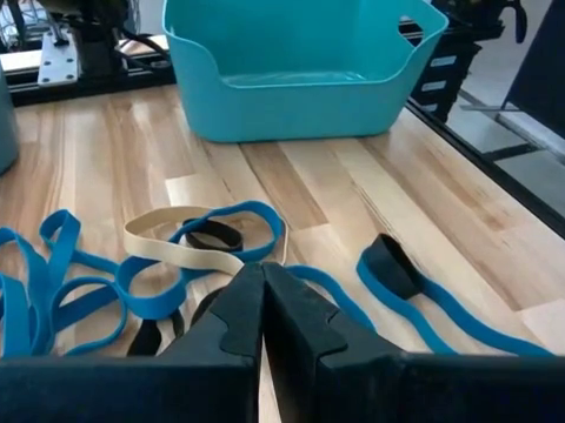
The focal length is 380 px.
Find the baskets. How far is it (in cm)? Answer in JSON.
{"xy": [304, 71], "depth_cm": 53.1}
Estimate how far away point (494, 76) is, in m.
2.42
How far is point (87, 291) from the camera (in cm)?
28.9
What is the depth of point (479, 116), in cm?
209.5
